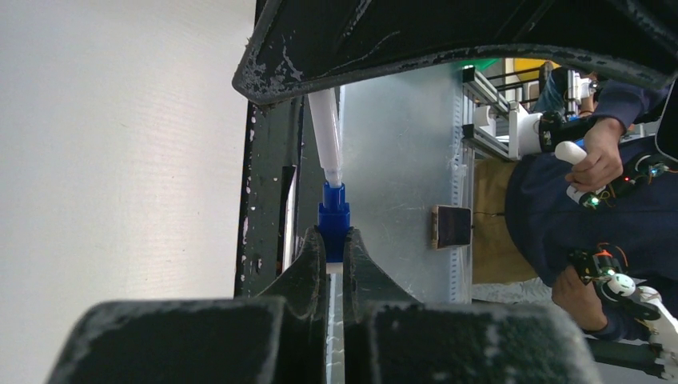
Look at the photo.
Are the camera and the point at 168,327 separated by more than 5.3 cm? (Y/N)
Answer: N.
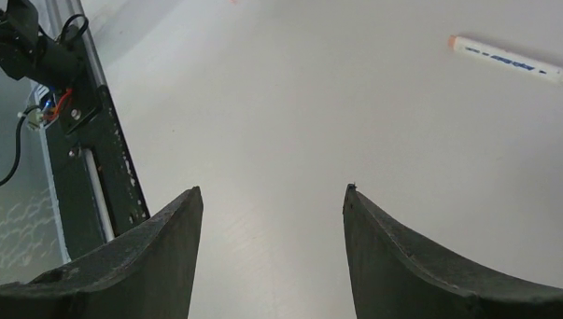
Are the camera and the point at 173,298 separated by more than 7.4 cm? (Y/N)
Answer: Y.
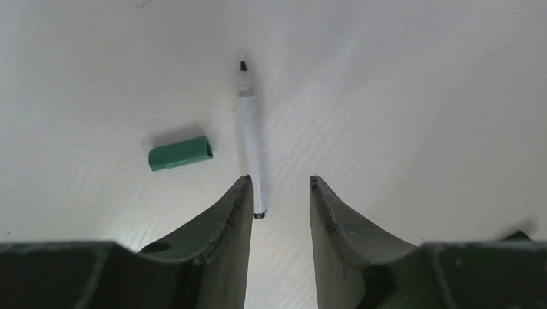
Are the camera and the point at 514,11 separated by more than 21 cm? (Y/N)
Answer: N.
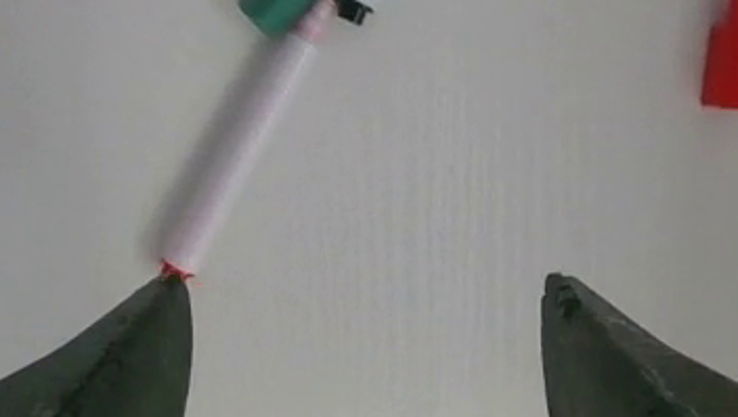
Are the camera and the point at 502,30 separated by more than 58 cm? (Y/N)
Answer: N.
